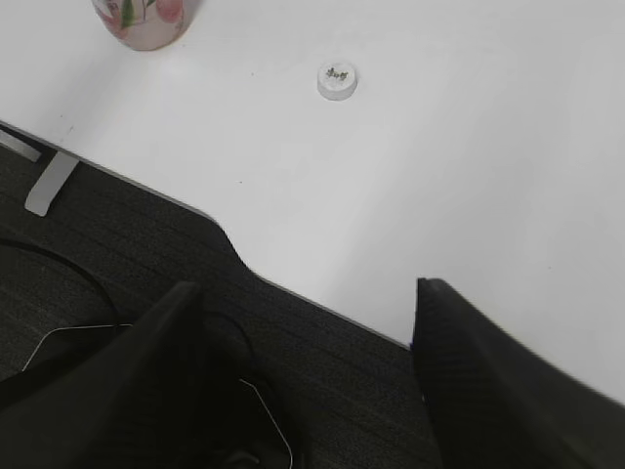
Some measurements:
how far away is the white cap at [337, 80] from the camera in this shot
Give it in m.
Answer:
I'd estimate 0.361 m.
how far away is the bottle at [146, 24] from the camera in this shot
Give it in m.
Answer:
I'd estimate 0.367 m.
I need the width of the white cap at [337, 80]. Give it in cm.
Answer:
Around 2.9 cm, I'd say.
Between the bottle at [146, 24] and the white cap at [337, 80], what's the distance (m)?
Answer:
0.151 m or so.
